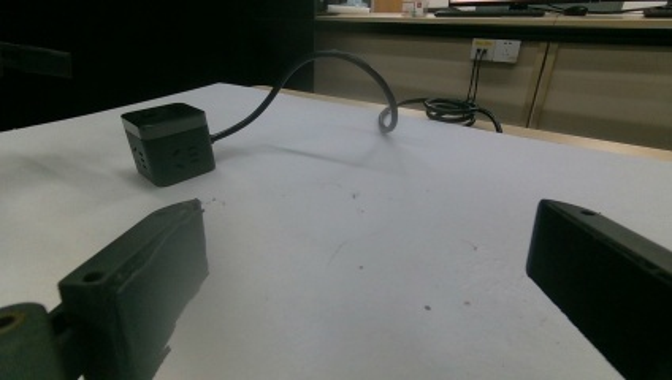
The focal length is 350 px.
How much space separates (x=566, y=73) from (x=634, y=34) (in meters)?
0.20

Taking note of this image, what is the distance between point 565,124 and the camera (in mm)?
1325

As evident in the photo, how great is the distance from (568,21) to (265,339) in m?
1.46

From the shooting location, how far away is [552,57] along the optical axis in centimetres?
125.7

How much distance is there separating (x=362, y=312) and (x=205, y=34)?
1.12m

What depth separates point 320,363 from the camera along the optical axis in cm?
15.6

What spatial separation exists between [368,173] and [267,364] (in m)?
0.20

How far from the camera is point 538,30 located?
1249 mm

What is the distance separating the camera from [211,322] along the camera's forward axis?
0.18 meters

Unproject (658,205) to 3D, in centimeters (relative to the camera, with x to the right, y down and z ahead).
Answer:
(24.6, 1.2, 26.1)

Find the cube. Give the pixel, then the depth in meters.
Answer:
(167, 143), 0.294 meters

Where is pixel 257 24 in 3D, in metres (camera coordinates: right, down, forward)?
(-0.277, -0.588, 1.220)

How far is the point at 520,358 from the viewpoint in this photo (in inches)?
6.09

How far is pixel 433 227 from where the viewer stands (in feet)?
0.80

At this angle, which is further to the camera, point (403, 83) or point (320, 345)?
point (403, 83)

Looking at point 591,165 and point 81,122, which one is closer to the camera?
point 591,165

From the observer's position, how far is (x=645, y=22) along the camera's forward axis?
1.07 metres

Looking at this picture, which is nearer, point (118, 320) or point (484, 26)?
point (118, 320)
